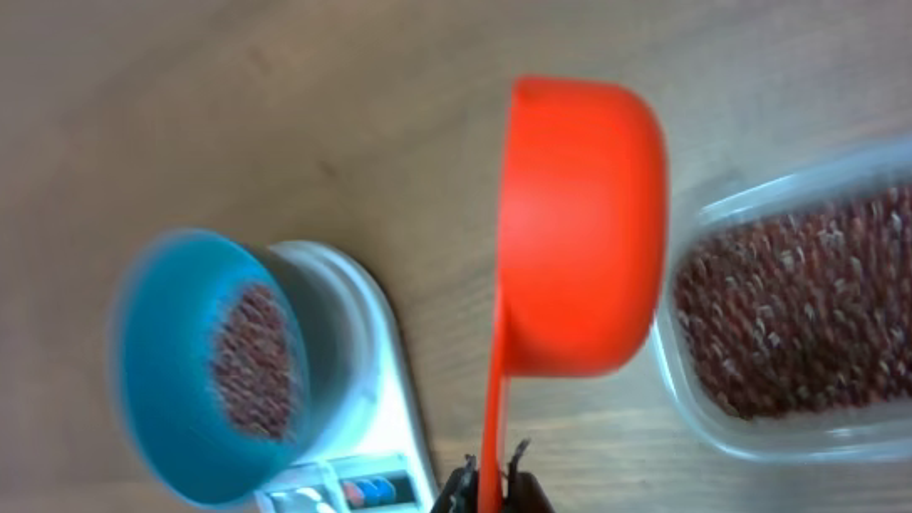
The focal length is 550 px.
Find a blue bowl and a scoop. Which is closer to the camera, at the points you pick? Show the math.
Blue bowl: pixel (215, 461), depth ≈ 36.5 cm
Scoop: pixel (584, 186), depth ≈ 8.9 cm
Depths: 8.9 < 36.5
Closer: scoop
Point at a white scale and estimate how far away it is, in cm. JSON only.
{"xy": [349, 500], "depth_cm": 39.0}
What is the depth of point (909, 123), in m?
0.266
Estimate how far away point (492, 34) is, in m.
0.357
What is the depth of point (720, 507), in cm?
30.6
